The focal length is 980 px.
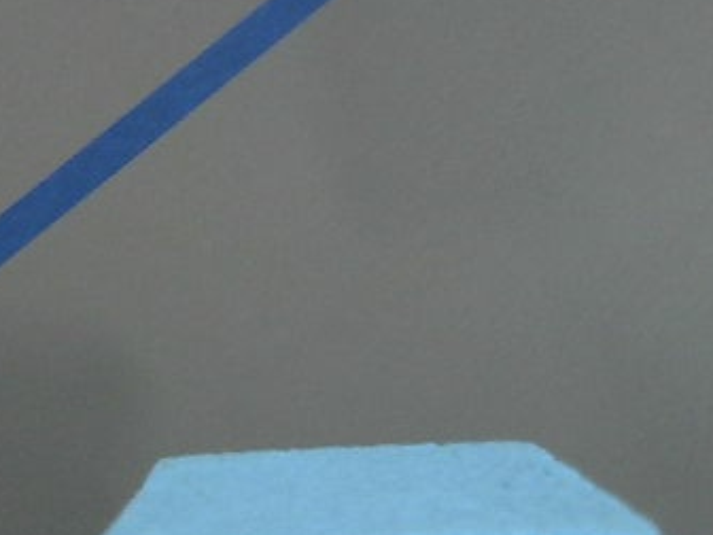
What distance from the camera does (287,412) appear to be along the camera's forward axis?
0.250 m

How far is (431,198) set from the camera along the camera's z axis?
0.251 m

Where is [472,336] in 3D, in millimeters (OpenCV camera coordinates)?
(29, 17, 255)

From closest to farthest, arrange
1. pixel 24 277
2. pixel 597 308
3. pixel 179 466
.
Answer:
1. pixel 179 466
2. pixel 24 277
3. pixel 597 308

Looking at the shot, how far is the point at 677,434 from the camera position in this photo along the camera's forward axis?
0.264 metres

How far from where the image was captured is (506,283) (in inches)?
10.05

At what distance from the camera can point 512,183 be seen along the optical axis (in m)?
0.254

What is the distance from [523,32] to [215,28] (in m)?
0.078

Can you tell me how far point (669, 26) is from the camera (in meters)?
0.256

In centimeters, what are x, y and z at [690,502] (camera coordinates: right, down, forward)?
(8.6, 6.0, 26.6)

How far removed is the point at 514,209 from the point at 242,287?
7.2cm

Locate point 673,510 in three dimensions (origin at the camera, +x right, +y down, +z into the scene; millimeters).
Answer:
(81, 62, 265)

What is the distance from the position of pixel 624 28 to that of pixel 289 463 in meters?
0.169

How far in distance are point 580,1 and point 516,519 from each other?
17.8 centimetres

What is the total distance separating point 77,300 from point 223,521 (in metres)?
0.144

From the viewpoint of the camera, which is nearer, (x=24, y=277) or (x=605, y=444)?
(x=24, y=277)

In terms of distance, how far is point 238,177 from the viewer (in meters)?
0.244

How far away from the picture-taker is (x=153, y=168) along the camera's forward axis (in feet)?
0.790

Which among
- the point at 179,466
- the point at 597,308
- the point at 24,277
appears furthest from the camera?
the point at 597,308

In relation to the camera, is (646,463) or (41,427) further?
(646,463)

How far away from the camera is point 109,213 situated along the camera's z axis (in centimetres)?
24.0

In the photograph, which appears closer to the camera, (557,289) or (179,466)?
(179,466)

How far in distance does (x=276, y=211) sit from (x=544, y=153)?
0.230 ft
